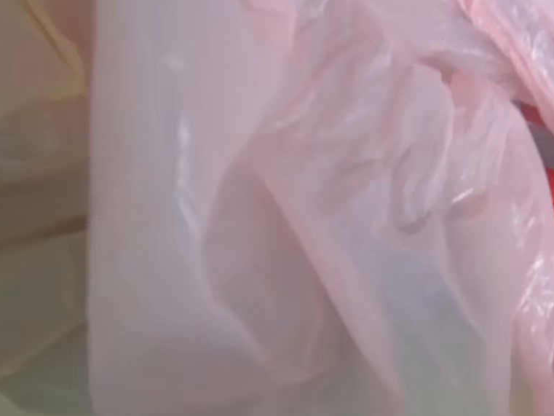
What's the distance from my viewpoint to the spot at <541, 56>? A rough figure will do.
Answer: 10 cm.
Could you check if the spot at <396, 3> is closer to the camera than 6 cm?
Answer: No.
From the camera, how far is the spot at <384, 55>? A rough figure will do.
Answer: 9 cm.
